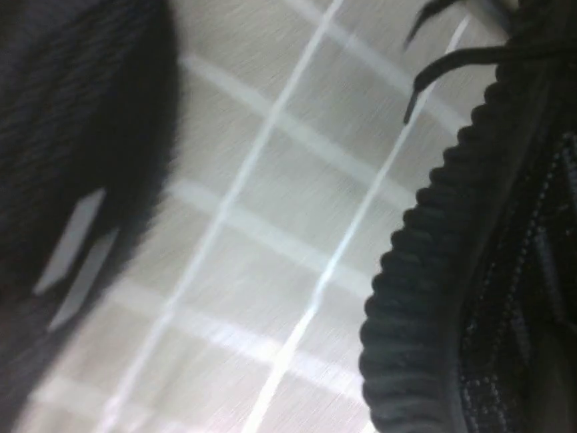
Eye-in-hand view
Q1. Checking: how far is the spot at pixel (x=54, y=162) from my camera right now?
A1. Its depth is about 18.7 cm.

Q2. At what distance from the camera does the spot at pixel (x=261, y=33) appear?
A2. Estimated at 20.4 cm.

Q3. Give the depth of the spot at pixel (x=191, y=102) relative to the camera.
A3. The depth is 19.8 cm.

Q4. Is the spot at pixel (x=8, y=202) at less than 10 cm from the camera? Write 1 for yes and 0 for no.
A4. 0

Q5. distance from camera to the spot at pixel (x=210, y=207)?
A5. Close to 20.5 cm.

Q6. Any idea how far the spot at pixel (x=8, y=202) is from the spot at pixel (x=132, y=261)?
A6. 3.9 cm

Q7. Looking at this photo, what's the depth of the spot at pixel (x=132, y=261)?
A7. Close to 19.8 cm.

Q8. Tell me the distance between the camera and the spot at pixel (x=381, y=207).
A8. About 22.8 cm from the camera.

